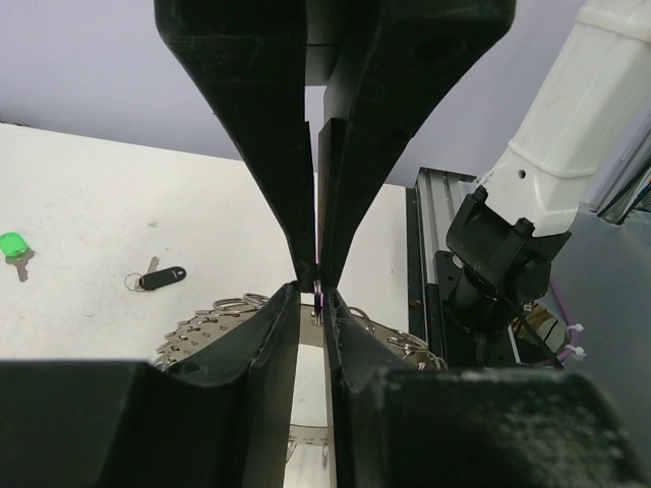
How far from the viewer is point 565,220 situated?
30.4 cm

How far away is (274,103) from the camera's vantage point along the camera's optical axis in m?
0.078

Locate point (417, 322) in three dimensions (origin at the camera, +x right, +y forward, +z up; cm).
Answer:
(9.9, 42.2, -7.8)

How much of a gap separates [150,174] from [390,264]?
366 millimetres

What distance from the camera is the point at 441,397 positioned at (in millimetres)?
32

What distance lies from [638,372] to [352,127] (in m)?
0.467

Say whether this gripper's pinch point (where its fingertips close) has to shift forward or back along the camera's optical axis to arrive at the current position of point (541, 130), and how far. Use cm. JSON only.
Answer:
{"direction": "forward", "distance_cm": 13.2}

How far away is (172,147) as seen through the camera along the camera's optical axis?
2.241 feet

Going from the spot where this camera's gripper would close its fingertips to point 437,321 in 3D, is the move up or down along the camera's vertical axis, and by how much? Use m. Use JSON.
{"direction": "down", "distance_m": 0.059}

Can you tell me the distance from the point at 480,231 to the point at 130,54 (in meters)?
0.564

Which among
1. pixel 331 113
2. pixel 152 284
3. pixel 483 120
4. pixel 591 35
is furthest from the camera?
pixel 483 120

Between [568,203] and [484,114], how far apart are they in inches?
12.98

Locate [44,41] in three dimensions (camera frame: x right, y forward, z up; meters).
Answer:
(-0.422, 0.597, 0.313)

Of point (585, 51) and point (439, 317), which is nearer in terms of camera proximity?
point (585, 51)

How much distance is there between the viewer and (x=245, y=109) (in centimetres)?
7.9

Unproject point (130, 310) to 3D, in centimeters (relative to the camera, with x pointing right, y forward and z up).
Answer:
(-19.1, 39.4, -6.2)

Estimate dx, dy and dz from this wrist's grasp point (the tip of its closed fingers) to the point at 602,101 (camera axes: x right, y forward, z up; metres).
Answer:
(0.180, 0.098, 0.109)

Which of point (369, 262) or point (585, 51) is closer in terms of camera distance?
point (585, 51)

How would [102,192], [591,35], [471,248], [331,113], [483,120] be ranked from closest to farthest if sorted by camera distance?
[331,113]
[591,35]
[471,248]
[102,192]
[483,120]

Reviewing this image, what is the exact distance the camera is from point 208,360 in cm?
7.9

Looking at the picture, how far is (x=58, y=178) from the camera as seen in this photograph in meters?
0.544

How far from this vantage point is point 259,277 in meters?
0.444

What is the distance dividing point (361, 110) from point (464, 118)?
566mm

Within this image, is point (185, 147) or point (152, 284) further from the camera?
point (185, 147)

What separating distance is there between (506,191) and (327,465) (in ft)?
0.831

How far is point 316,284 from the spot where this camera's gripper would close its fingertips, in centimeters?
0.5

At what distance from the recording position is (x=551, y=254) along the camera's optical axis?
319 millimetres
